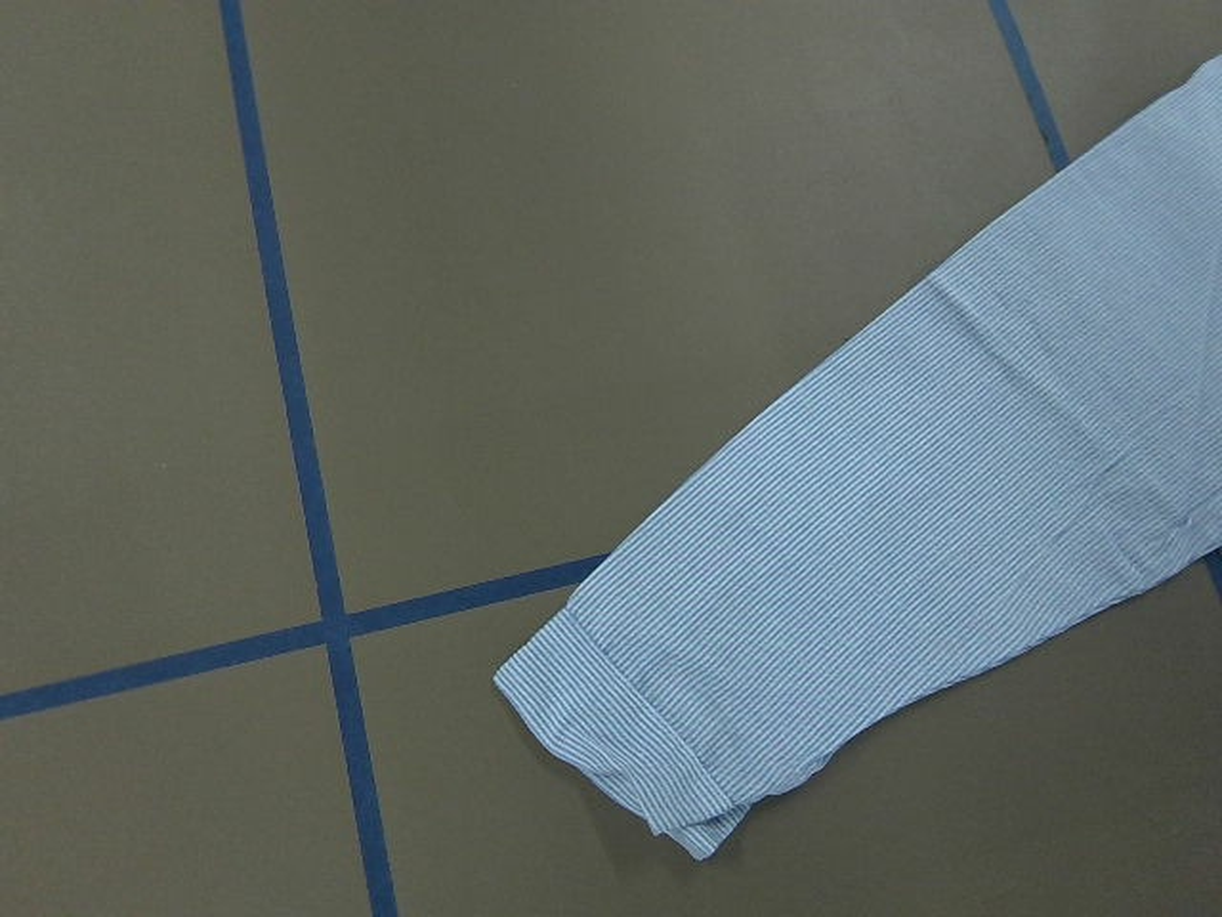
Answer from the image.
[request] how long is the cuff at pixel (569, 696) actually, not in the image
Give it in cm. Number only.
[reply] 11.2
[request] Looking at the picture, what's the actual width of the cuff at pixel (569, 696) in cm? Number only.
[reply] 3.8
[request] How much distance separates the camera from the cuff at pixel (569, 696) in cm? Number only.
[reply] 37.2
